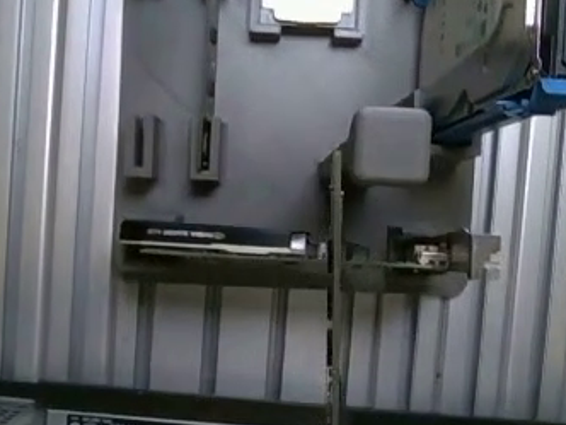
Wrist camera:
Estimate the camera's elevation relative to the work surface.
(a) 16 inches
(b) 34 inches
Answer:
(a) 16 inches
